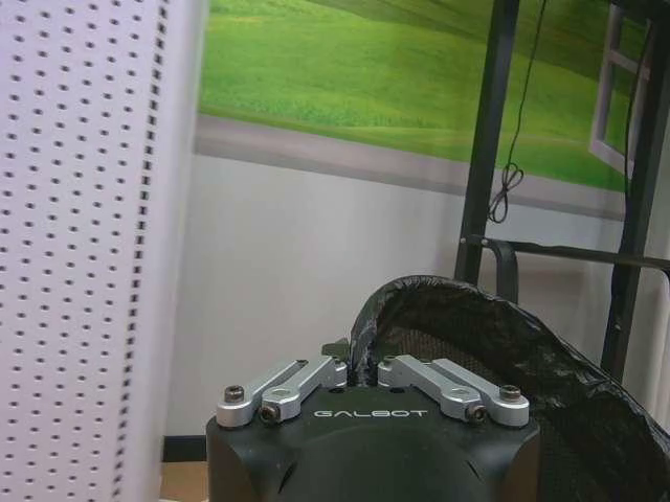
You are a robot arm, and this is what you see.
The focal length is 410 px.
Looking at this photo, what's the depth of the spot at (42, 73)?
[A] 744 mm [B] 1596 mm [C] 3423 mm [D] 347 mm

[D]

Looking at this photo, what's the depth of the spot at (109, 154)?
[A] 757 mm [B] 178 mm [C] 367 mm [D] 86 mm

[C]

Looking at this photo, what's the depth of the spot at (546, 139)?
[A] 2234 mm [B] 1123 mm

[B]

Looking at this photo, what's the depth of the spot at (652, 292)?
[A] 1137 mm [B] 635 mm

[A]

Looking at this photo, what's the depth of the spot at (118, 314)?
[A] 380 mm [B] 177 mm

[A]

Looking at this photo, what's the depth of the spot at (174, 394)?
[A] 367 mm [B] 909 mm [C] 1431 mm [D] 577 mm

[B]

